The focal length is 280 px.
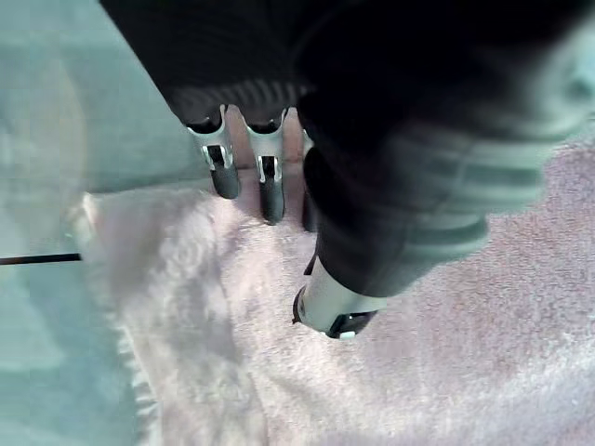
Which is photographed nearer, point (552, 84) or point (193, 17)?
point (552, 84)

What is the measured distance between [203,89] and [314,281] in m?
0.067

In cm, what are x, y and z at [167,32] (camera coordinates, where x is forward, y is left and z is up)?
(6.4, 3.1, 4.6)

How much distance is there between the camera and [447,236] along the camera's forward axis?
0.060 metres

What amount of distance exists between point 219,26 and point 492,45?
0.183 feet

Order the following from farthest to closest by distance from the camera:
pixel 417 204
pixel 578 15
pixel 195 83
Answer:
pixel 195 83, pixel 417 204, pixel 578 15

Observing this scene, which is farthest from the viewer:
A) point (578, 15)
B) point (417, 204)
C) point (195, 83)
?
point (195, 83)

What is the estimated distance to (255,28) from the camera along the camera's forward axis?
63mm

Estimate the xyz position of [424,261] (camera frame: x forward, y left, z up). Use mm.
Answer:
(65, -28, -6)

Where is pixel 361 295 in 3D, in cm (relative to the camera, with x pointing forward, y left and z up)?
(8.2, -1.6, -1.8)

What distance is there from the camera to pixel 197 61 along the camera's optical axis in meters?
0.073

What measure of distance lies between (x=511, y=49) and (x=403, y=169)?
0.022 m

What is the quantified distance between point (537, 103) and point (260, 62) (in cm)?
6.0

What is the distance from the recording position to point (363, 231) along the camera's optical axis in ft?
0.212

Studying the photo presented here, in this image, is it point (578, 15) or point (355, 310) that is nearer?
point (578, 15)

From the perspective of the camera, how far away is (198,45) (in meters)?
0.070

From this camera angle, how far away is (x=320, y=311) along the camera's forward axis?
101 mm

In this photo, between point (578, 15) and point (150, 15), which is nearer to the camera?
point (578, 15)

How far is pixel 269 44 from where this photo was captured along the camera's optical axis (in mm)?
66

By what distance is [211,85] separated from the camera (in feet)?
0.253

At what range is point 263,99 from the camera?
3.18 inches

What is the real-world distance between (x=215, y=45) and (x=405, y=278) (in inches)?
3.01
